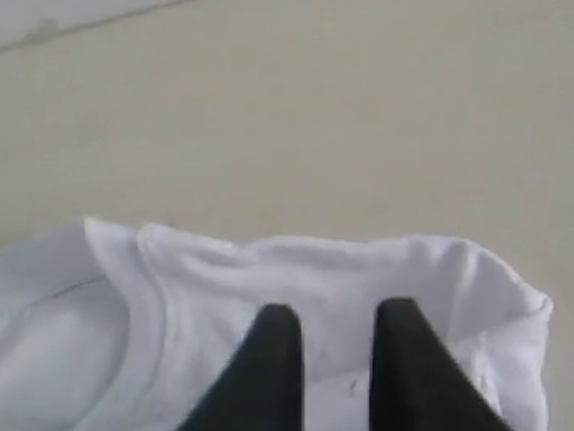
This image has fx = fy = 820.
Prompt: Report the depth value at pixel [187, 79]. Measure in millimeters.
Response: Around 338 mm

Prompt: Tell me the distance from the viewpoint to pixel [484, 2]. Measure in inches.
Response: Around 11.7 in

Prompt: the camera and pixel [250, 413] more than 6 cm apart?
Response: Yes

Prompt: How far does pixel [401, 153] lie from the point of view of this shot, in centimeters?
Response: Around 28.9 cm

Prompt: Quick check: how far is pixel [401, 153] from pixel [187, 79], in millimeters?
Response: Around 102 mm

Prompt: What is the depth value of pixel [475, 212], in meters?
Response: Around 0.271 m

